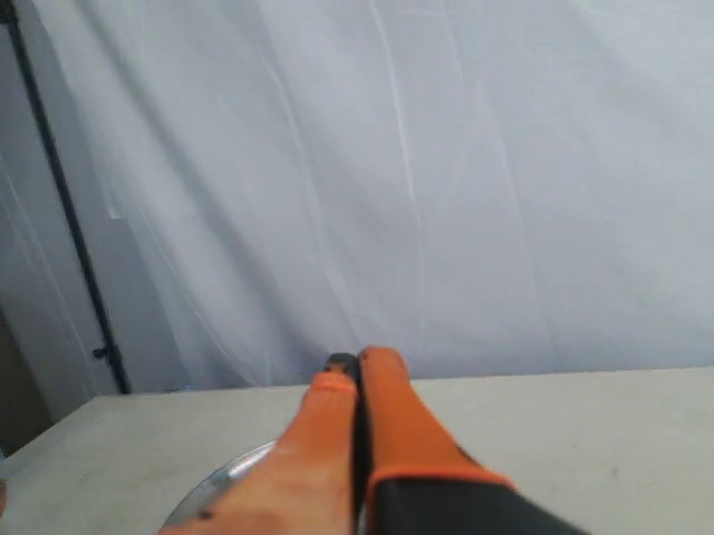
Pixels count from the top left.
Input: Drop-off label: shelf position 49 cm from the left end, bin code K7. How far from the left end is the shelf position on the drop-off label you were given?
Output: The shelf position is 49 cm from the left end.
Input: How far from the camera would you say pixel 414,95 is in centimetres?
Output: The estimated depth of pixel 414,95 from the camera is 66.3 centimetres.
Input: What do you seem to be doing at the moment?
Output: Reaching over a table with the gripper, possibly towards a round metallic object
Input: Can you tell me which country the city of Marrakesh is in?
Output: Marrakesh is in Morocco.
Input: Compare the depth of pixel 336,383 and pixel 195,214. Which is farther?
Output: Between pixel 336,383 and pixel 195,214, the object deeper in the scene is pixel 195,214.
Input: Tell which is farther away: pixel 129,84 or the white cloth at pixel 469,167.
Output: Out of pixel 129,84 and the white cloth at pixel 469,167, the one further from the camera is pixel 129,84.
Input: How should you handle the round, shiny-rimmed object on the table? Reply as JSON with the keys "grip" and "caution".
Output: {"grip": "close gently on the rim", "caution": "keep it level and avoid scraping the table"}
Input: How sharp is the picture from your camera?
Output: Rather soft and blurry
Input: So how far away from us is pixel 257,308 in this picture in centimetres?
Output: Along the camera's viewing axis, pixel 257,308 is 85.4 centimetres out.
